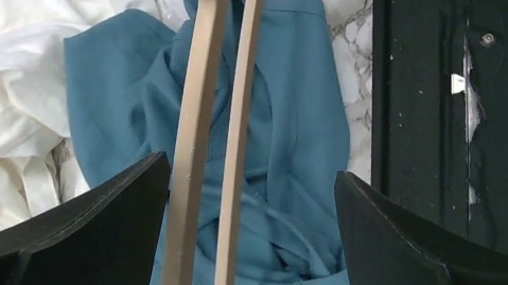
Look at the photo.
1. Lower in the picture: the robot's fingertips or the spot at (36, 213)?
The spot at (36, 213)
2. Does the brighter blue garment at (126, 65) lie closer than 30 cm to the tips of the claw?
Yes
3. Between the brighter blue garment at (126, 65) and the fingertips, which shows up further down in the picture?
The fingertips
